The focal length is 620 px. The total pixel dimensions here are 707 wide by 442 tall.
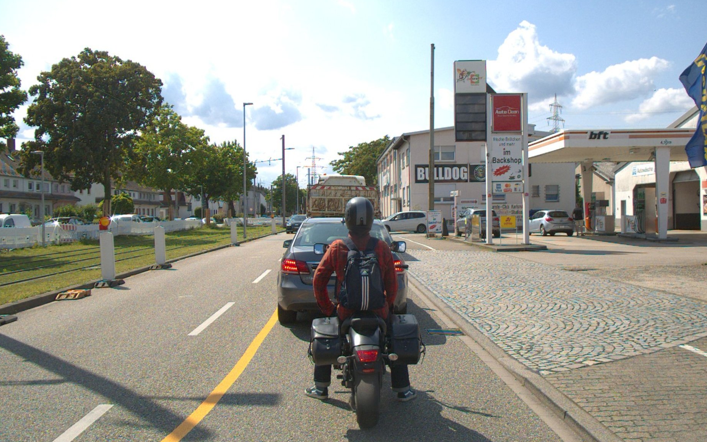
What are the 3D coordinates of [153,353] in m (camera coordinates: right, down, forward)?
(-2.23, 1.41, 6.91)

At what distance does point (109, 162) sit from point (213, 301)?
33.9 meters

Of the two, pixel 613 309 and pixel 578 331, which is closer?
pixel 578 331

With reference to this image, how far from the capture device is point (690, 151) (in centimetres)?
1747

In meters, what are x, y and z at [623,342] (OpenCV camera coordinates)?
(3.10, 1.34, 7.10)

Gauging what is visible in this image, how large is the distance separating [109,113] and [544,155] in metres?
26.0

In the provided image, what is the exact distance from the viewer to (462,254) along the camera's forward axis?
21994 millimetres

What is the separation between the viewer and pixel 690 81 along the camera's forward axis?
17154 mm

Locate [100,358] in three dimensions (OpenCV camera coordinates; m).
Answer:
(-2.77, 1.43, 6.78)

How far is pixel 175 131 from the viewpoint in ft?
190

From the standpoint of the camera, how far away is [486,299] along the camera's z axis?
10.8m

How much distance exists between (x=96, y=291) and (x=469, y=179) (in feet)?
130

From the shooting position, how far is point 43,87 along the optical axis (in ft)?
131

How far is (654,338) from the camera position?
7272 mm

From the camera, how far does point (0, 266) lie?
68.5 feet

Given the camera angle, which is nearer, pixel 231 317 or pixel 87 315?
pixel 231 317

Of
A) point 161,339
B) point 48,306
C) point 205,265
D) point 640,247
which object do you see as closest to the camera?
point 161,339

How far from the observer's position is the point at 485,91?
2543 cm

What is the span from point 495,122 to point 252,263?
12214mm

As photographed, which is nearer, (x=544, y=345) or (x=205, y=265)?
(x=544, y=345)

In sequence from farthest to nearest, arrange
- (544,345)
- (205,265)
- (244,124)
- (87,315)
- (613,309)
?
(244,124) > (205,265) > (87,315) > (613,309) > (544,345)

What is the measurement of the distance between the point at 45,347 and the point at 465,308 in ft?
20.0

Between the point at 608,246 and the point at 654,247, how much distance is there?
1.72 m
